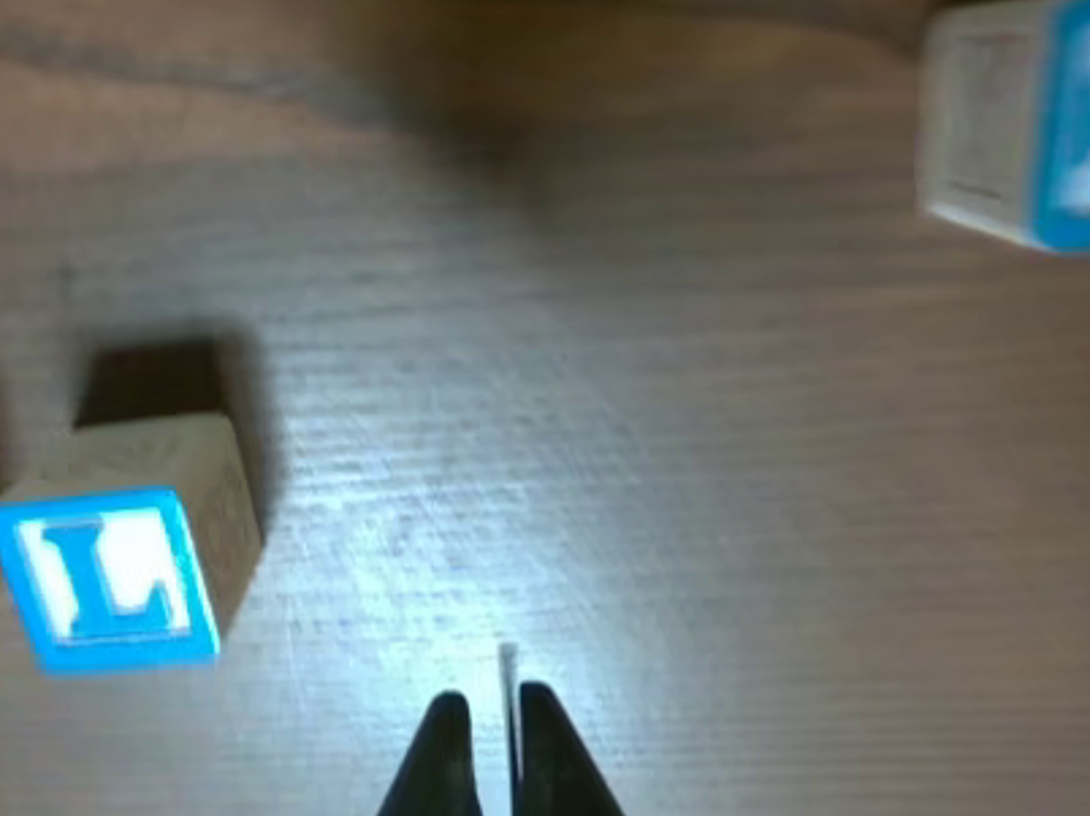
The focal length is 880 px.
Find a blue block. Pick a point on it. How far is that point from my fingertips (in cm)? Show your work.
Where the fingertips would meet: pixel (469, 766), depth ≈ 9.5 cm
Blue block: pixel (96, 554), depth ≈ 13.0 cm
Ahead = object depth − fingertip depth = 13.0 − 9.5 = 3.5 cm
Right of the fingertips ≈ -5.5 cm
Down from the fingertips ≈ -1.8 cm
Straight-line distance = √(ahead² + right² + down²) = √(3.5² + (-5.5)² + (-1.8)²) = 6.8 cm
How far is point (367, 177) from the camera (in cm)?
13.8
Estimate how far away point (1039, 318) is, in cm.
14.5
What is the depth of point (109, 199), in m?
0.140
